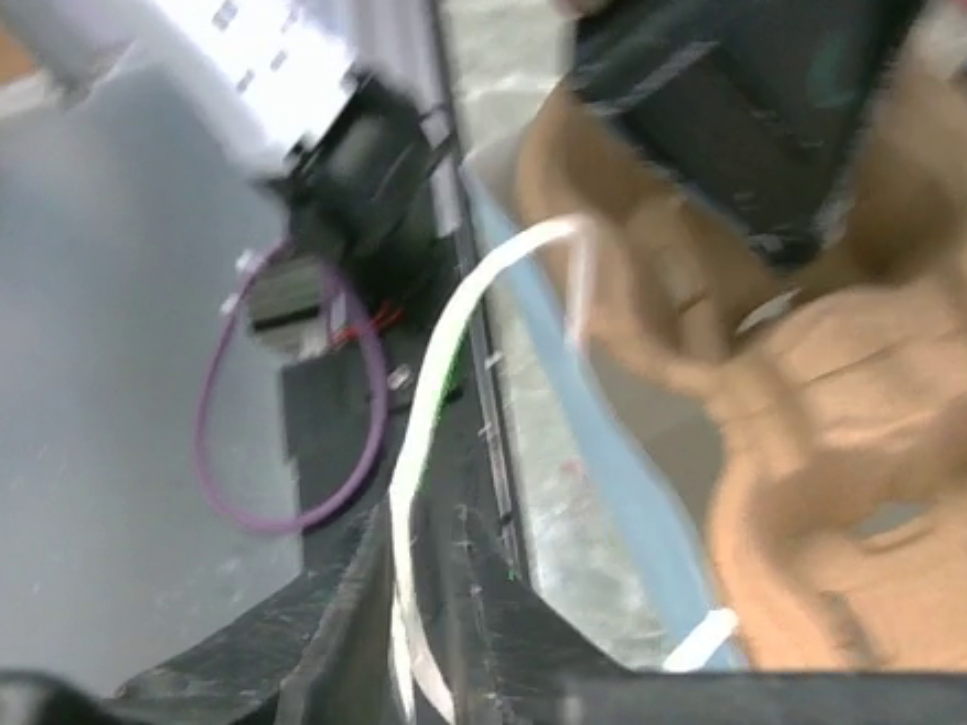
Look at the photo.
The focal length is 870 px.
(1) How far apart are the fingertips and the brown pulp cup carrier at (904, 397)?
A: 2.5 inches
B: 1.3 inches
C: 4.8 inches
Solution: C
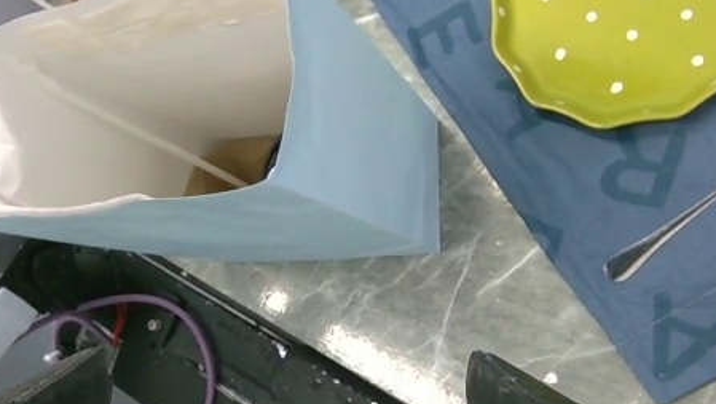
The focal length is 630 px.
(2) How far apart are the fingertips and the yellow plate at (630, 13)?
A: 11.4 inches
B: 17.1 inches
Solution: B
